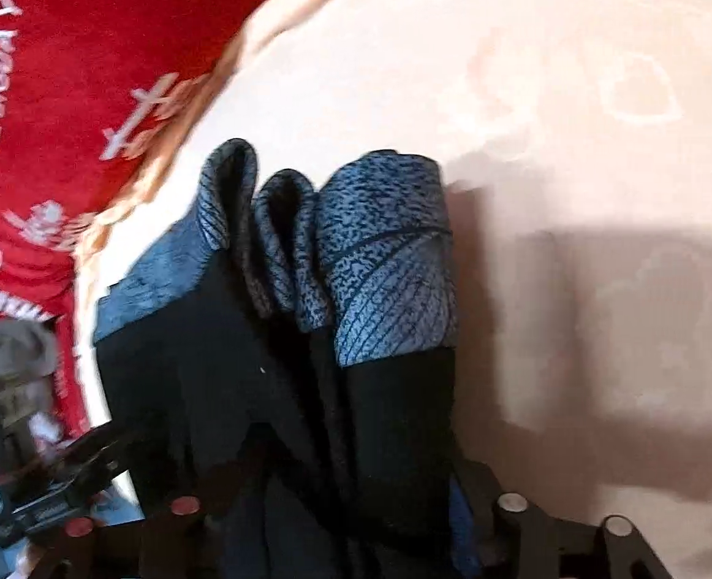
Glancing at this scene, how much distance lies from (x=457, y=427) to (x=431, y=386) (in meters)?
0.067

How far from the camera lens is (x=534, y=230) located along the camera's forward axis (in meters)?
0.130

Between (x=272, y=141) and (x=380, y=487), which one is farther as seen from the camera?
(x=272, y=141)

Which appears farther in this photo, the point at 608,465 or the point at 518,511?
the point at 608,465

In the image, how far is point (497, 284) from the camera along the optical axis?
5.47 inches

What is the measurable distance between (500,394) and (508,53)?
0.148 meters

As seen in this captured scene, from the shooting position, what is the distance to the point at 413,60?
6.62 inches

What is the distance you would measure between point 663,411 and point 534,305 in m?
0.064

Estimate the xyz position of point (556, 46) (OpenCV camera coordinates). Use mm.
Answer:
(84, -107, 121)

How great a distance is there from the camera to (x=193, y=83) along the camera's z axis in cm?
28.1

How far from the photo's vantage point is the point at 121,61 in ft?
0.767

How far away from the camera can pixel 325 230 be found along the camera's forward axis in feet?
0.340

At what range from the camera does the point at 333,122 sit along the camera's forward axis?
201 millimetres

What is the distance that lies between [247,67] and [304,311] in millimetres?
262

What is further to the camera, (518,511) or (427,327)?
(427,327)

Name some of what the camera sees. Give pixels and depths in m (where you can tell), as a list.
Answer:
- pants (310,379): 0.100 m
- patterned band (383,249)

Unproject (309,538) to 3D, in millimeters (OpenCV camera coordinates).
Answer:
(-14, 71, 92)

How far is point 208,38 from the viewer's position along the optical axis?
0.771ft
